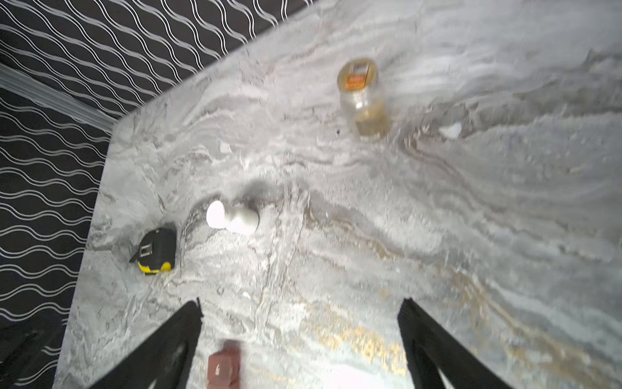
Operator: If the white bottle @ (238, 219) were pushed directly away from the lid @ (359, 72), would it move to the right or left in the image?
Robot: Left
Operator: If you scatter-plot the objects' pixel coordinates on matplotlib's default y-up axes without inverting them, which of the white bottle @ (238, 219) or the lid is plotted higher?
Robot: The white bottle
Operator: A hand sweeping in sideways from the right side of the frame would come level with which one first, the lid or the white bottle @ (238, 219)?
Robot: The lid
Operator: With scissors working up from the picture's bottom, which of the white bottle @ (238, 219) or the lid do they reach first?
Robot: The white bottle
